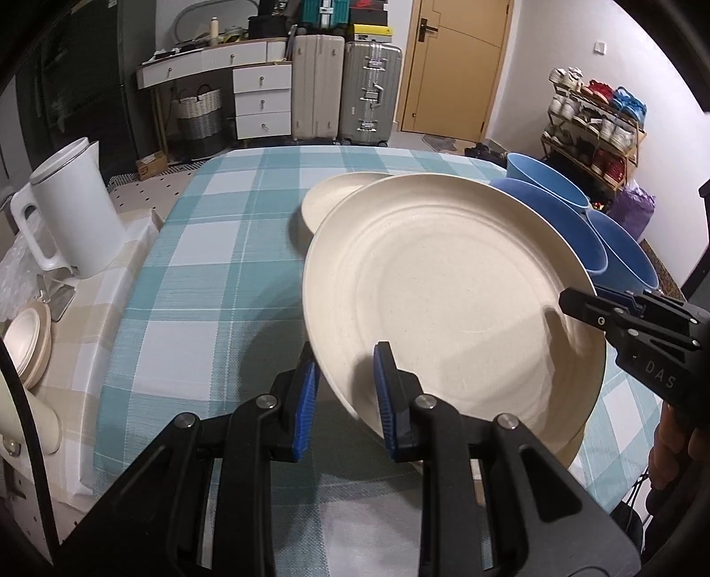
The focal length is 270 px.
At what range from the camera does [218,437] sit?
0.204ft

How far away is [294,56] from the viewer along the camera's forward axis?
4.273ft

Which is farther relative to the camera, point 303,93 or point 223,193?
point 303,93

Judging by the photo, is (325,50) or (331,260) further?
(325,50)

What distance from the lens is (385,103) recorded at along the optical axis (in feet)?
5.291

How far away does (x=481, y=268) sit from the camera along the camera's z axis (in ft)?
0.620

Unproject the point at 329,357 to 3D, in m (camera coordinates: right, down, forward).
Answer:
(-0.008, 0.038, 0.127)

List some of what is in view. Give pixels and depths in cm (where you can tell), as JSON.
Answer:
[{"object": "large cream plate", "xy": [453, 302], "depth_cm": 17.3}, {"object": "teal checked cloth", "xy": [213, 249], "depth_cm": 31.1}, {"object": "white kettle", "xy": [71, 209]}]

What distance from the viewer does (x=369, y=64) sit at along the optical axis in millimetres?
1400

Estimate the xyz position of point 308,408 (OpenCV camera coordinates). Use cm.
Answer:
(-1.3, 4.2, 8.0)

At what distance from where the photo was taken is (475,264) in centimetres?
19.0

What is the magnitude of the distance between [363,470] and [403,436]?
138 mm

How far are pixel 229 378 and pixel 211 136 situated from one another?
6.668 feet

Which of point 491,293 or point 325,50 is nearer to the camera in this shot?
point 491,293

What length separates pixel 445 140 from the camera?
8.376 ft

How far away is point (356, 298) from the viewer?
16.4 centimetres

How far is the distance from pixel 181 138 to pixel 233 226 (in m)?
2.018

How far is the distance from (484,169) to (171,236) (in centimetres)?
68.7
